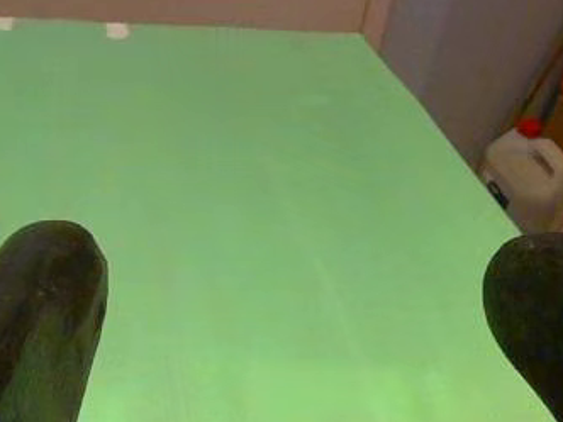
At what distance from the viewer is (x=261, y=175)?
1.473 ft

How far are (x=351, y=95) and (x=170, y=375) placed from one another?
0.33m

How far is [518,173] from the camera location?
1040mm

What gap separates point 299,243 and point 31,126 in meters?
0.20

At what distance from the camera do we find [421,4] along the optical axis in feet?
3.45

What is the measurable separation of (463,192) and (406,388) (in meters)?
0.19

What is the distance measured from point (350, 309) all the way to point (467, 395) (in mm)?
72

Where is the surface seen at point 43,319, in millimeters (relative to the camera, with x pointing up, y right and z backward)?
(-12, -26, -74)

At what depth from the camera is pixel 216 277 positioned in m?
0.36

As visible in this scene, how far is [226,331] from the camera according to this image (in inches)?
13.14

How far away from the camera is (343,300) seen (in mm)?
363

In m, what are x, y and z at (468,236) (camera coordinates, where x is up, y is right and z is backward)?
(-0.016, 0.116, -0.431)

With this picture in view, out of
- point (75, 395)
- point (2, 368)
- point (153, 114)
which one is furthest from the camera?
point (153, 114)

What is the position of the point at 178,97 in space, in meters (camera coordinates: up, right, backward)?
(0.087, -0.080, -0.521)

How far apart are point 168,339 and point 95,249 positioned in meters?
0.23

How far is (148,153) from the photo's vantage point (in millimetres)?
449

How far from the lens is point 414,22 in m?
1.07

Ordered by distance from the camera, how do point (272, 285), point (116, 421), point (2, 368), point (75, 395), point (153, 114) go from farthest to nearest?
point (153, 114), point (272, 285), point (116, 421), point (75, 395), point (2, 368)

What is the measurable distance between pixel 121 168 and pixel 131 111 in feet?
0.26

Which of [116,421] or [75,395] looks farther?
[116,421]

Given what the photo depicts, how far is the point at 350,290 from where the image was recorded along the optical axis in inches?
14.64

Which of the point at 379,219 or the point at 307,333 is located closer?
the point at 307,333

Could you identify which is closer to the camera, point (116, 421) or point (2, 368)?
point (2, 368)
